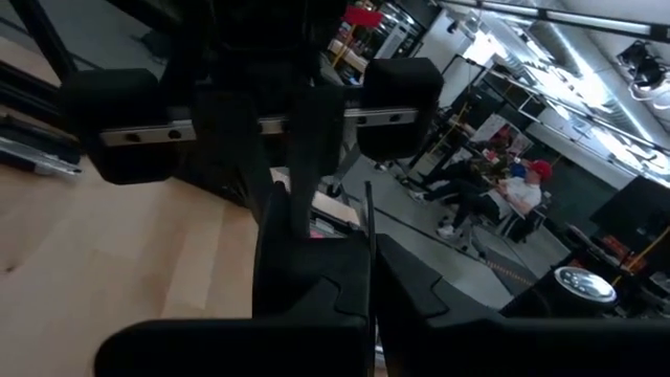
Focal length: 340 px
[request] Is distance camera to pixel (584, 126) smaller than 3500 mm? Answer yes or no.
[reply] no
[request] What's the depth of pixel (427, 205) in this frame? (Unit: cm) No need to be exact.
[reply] 422
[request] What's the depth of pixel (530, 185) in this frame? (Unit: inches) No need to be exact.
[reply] 143
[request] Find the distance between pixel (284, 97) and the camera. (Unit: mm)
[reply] 181
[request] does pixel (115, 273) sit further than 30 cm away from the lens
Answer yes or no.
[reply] yes
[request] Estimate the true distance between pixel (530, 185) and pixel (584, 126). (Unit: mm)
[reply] 1959
